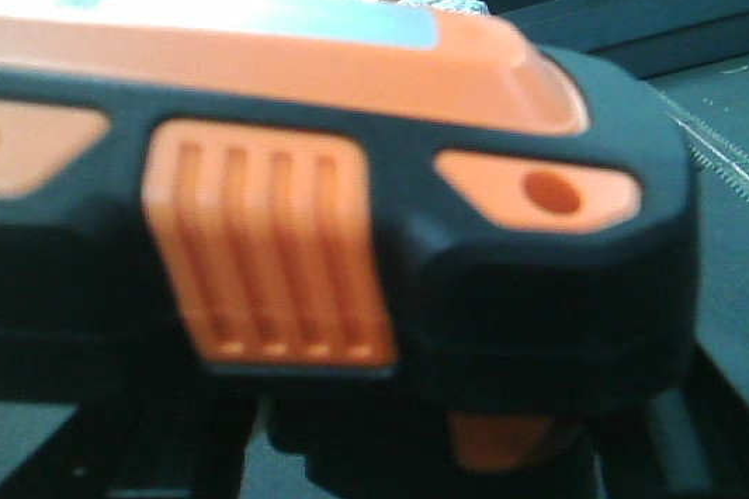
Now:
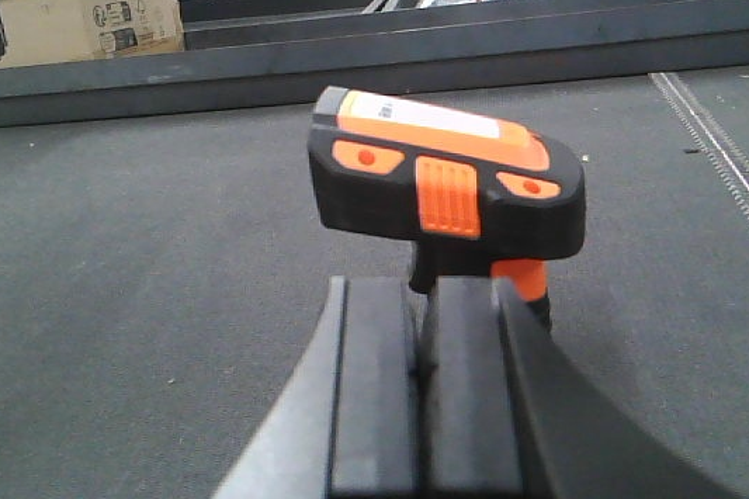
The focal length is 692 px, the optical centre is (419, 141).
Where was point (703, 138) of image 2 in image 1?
[703, 151]
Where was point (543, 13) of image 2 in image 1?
hidden
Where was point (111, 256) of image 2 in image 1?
out of view
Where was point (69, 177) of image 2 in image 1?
out of view
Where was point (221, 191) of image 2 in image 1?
hidden
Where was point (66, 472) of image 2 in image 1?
out of view
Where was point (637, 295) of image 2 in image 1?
hidden
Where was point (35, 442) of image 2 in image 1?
out of view
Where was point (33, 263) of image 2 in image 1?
out of view
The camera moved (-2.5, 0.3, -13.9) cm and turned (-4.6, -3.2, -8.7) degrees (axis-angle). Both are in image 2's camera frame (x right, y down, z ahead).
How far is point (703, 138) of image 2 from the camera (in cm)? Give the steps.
In image 1: (703, 151)
Lens distortion: small
Corrected for the turn = (703, 151) rotated by (4.6, 3.2, 8.7) degrees = (748, 142)
Parallax in x = 748 - 703 = 45 px
Pixels from centre = 748 - 419 = 329 px
Depth = (focal length * move right - pixels from centre * move ahead) / parallax = (692 * (-2.5) - 329 * (-13.9)) / 45 = (-1730 - (-4573.1)) / 45 = 2843.1 / 45 = 63.2 cm
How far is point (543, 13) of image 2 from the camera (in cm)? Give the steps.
In image 1: hidden, so can't triangulate
Depth ~ 103.6 cm
